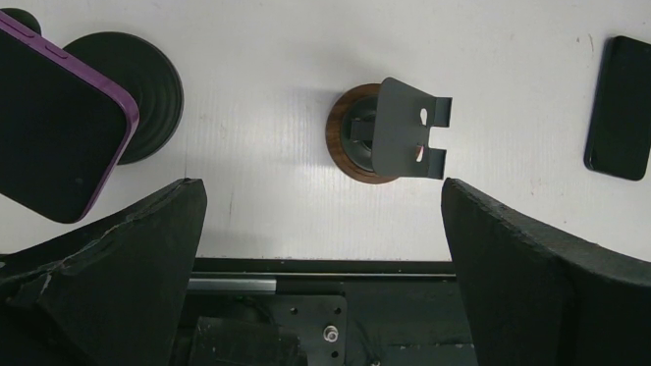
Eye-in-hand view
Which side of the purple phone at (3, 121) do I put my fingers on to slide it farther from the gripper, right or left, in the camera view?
Right.
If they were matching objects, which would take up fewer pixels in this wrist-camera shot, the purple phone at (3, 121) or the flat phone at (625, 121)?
The flat phone.
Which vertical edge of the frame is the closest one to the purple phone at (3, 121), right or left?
Left.
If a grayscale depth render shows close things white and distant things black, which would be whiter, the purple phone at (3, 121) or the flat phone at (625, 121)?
The purple phone.
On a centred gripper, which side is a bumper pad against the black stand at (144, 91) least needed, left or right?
Right.
